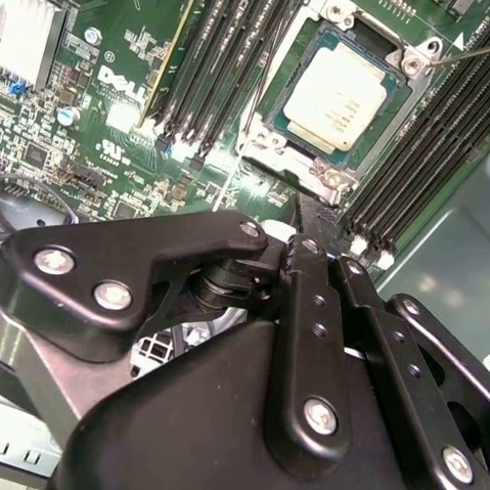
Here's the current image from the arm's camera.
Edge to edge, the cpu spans 4.3cm.
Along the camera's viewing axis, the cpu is 20.7cm out.
